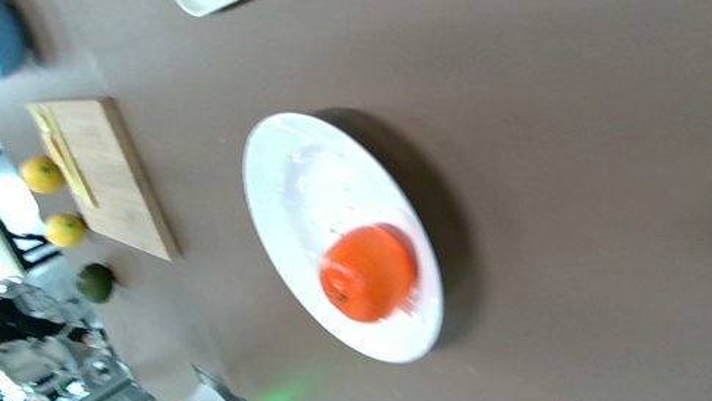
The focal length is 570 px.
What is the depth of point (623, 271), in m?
0.33
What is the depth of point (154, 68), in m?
0.60
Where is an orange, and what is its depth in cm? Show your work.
Pixel: (369, 268)
Edges: (335, 306), (404, 238)
Size in pixels = √((404 − 335)² + (306 − 238)²) = 97 px
True size ≈ 7.3 cm
Distance = focal length × true size / size in pixels = 570 × 7.3 / 97 = 42.9 cm
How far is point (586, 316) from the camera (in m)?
0.36
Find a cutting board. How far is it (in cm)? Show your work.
Pixel: (118, 203)
Edges: (68, 100), (143, 250)
Size in pixels = √((143 − 68)² + (250 − 100)²) = 168 px
True size ≈ 23.8 cm
Distance = focal length × true size / size in pixels = 570 × 23.8 / 168 = 80.8 cm
